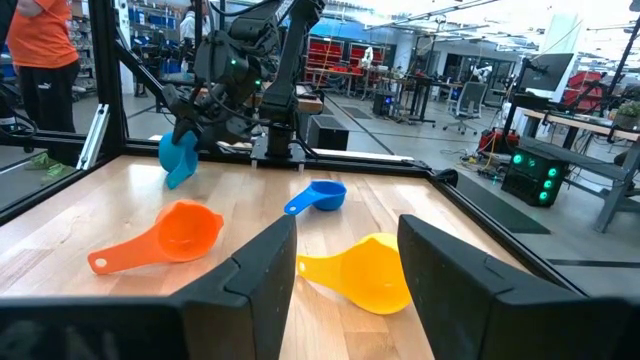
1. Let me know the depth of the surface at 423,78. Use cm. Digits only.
531.4
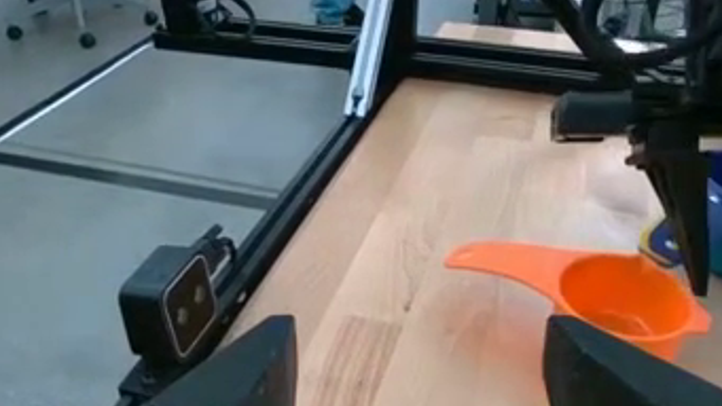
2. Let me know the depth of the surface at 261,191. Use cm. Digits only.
204.6
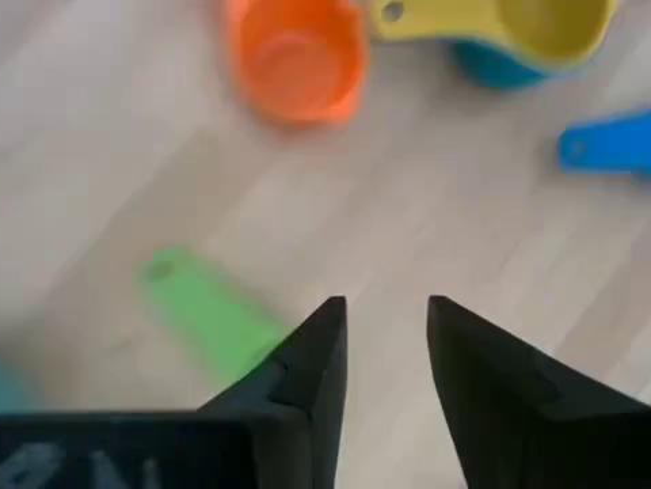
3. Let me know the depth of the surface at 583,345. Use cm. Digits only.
31.9
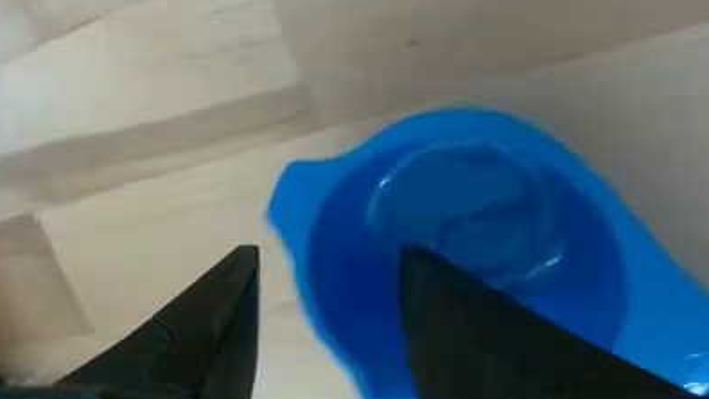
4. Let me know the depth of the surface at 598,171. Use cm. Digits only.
13.3
